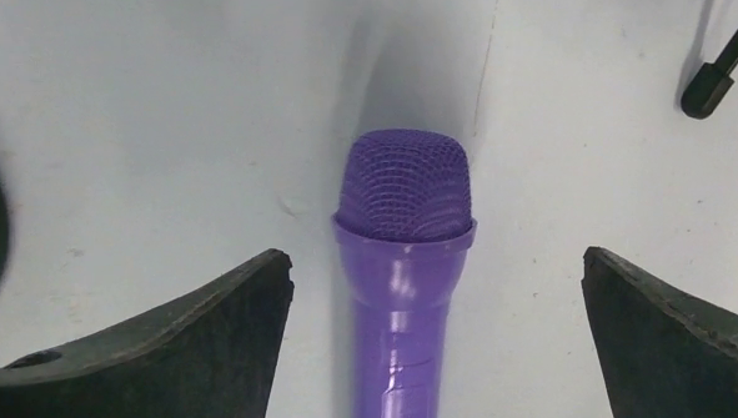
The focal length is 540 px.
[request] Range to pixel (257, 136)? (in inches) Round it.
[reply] 8
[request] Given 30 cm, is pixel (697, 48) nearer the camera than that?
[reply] yes
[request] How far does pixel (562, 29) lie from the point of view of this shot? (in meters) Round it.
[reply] 0.20
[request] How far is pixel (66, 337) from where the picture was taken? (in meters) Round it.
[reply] 0.21
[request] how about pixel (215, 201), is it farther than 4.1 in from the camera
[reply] yes
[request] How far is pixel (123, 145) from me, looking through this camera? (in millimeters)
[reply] 193
